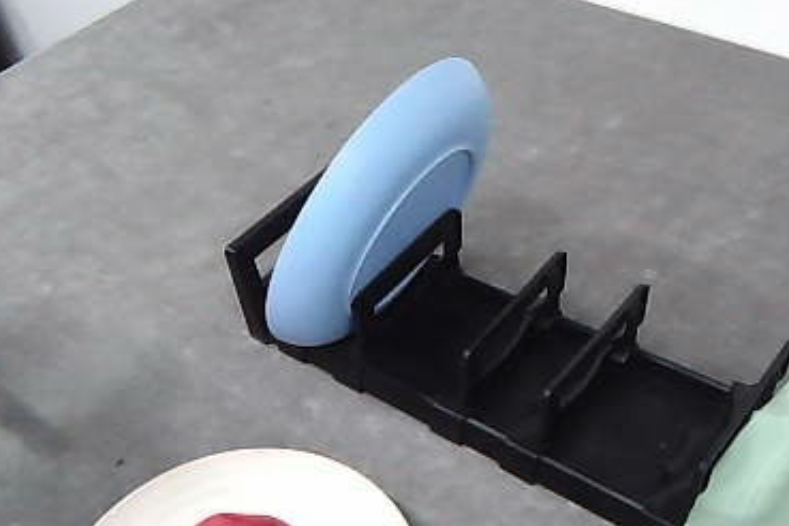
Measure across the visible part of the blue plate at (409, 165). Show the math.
Actual size ≈ 18.2 cm
Edges: (270, 324), (482, 84)
Size in pixels = sqrt((482 - 270)^2 + (324 - 84)^2) = 320 px
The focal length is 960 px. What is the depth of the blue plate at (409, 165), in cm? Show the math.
Depth = focal length * actual size / size in pixels = 960 * 18.2 / 320 = 54.6 cm
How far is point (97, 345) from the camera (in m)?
0.674
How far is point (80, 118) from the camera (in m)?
0.863
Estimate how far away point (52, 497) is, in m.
0.592
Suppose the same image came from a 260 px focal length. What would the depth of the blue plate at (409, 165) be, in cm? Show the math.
Depth = focal length * actual size / size in pixels = 260 * 18.2 / 320 = 14.8 cm
